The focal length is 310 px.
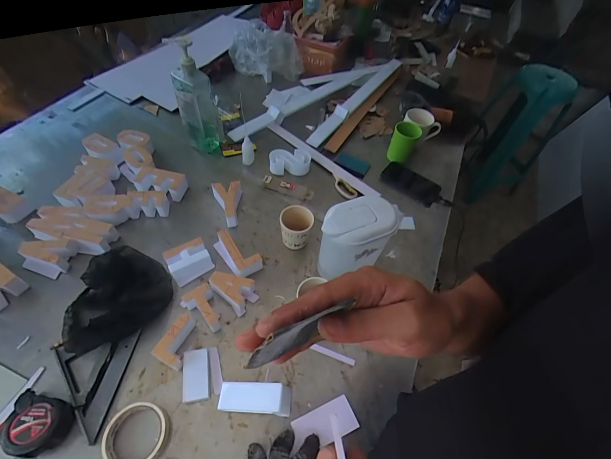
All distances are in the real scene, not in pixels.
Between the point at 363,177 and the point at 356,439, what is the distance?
62.3 centimetres

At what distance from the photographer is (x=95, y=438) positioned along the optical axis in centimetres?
48.9

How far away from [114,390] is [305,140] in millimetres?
753

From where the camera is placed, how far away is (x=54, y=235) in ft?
2.172

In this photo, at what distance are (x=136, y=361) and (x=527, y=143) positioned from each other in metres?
1.941

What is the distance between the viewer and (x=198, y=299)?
1.949 ft

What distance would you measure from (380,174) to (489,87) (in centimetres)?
69.6

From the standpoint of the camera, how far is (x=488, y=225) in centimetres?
193.9

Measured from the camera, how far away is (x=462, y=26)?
1.425 meters

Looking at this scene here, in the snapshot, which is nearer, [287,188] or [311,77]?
[287,188]

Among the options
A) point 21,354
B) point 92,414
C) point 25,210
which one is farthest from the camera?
point 25,210

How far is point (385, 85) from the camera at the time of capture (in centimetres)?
109.1

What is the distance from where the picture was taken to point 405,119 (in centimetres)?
89.2

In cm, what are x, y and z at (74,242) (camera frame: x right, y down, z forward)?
(-50.4, 2.8, 66.8)

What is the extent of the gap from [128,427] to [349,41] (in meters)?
1.197

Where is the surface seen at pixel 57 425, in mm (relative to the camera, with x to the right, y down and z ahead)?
(-383, 303, 474)

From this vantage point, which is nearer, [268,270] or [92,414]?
[92,414]

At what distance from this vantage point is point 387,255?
0.735m

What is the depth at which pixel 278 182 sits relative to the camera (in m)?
0.839

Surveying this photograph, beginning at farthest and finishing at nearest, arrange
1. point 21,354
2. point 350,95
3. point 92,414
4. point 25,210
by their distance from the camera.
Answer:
point 350,95 > point 25,210 > point 21,354 > point 92,414

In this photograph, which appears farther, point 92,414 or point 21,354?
point 21,354

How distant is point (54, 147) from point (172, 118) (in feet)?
1.119

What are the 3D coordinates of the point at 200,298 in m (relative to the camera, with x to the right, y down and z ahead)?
(-0.205, 0.135, 0.596)
